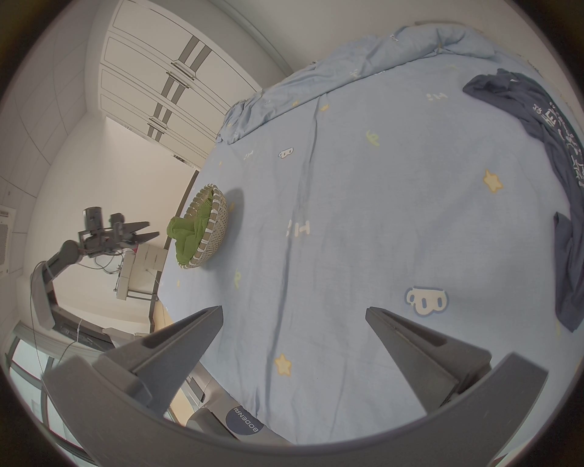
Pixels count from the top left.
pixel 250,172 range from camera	49 cm
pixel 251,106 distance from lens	70 cm
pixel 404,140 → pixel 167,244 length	356 cm
